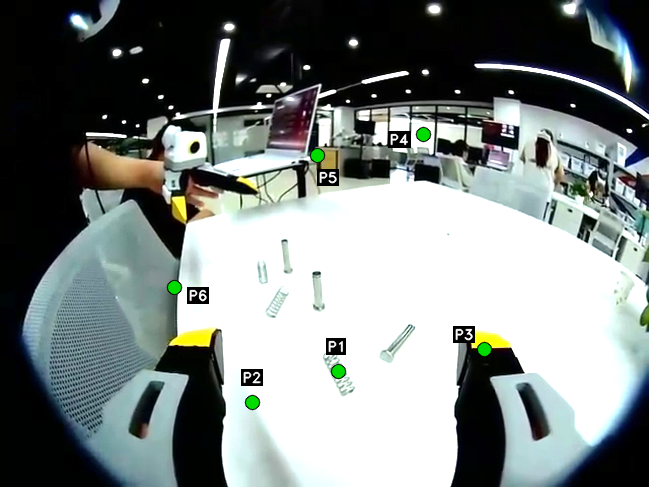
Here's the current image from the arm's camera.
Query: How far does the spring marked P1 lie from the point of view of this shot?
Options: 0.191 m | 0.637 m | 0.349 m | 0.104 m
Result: 0.191 m
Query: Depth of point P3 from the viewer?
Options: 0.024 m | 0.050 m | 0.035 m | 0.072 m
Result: 0.072 m
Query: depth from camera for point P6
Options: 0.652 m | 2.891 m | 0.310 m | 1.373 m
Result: 0.310 m
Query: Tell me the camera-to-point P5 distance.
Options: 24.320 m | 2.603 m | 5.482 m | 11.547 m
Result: 5.482 m
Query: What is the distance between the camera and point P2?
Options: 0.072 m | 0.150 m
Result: 0.150 m
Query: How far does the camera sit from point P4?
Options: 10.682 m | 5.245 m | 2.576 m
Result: 5.245 m
